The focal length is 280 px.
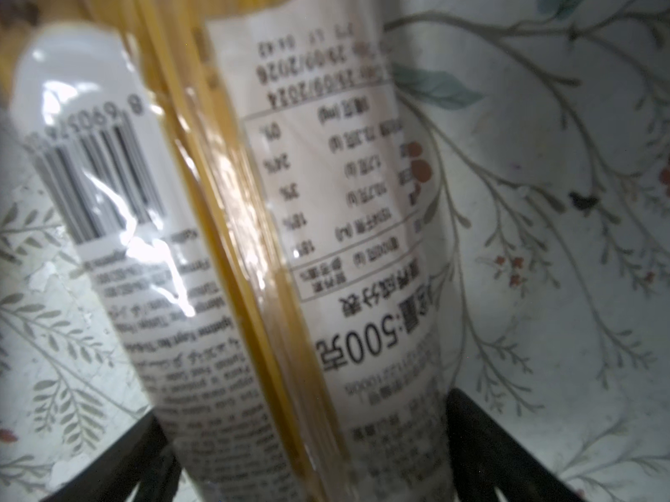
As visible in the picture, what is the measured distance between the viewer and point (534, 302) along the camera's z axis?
0.102 m

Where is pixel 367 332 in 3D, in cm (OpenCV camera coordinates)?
(0.7, 1.8, 6.8)

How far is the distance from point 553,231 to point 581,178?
17 millimetres

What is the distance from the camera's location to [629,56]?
3.34 inches

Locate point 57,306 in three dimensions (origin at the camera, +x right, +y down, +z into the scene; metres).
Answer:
(-0.085, 0.016, 0.080)

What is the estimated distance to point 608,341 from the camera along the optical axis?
0.110 meters

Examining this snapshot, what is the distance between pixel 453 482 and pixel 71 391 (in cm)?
12.4

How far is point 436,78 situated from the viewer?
0.079 metres

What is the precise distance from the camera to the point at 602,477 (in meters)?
0.128

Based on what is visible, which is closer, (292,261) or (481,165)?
(292,261)

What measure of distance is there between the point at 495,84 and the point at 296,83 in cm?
6.1

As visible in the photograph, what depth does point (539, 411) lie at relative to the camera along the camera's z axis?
115mm

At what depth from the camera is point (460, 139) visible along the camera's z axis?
8.4cm

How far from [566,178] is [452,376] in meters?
0.071

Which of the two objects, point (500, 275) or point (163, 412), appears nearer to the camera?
point (163, 412)

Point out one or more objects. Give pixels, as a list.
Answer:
- clear bag (322, 260)

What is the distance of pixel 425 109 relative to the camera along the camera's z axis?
0.081 metres
